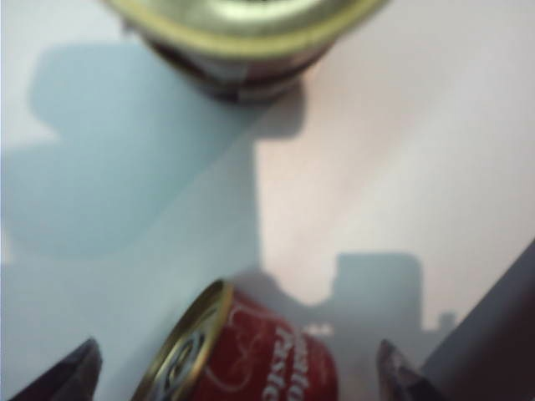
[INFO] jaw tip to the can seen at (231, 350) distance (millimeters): 8
